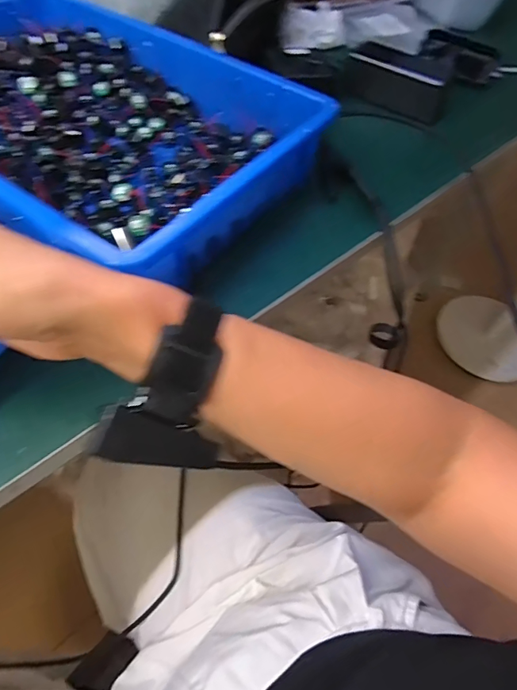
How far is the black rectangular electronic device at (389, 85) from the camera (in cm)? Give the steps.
Edge pixels: (345, 73), (444, 106)
Actual size ≈ 13.0 cm
Size in the image = sqrt((444 - 345)^2 + (106 - 73)^2) = 104 px
Focal length ≈ 440 px
Distance = focal length * actual size / size in the image = 440 * 13.0 / 104 = 55.0 cm
